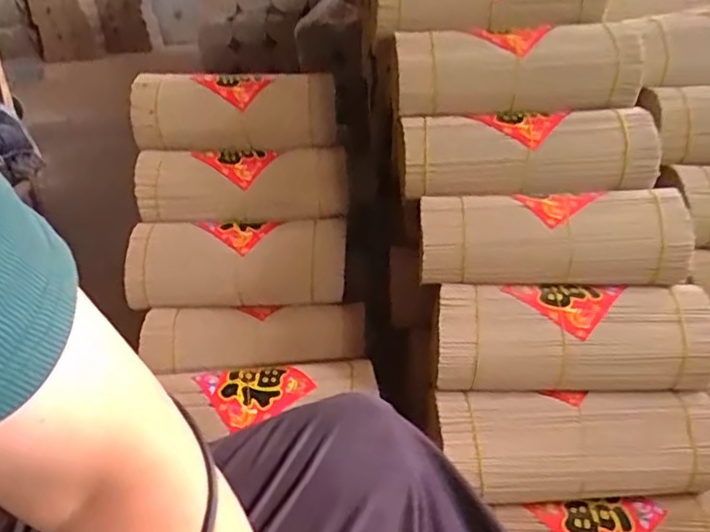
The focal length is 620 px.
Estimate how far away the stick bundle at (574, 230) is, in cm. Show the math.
Endpoints: (421, 235), (695, 235)
True size ≈ 34.0 cm
Size in the image = 695 - 421 = 274 px
Distance from the camera = focal length * true size / size in the image = 620 * 34.0 / 274 = 76.9 cm
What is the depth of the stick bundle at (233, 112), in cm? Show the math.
Endpoints: (130, 112), (335, 112)
True size ≈ 31.6 cm
Size in the image = 335 - 130 = 205 px
Distance from the camera = focal length * true size / size in the image = 620 * 31.6 / 205 = 95.6 cm
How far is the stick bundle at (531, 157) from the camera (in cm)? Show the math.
Endpoints: (403, 160), (660, 147)
True size ≈ 33.8 cm
Size in the image = sqrt((660 - 403)^2 + (160 - 147)^2) = 257 px
Distance from the camera = focal length * true size / size in the image = 620 * 33.8 / 257 = 81.5 cm
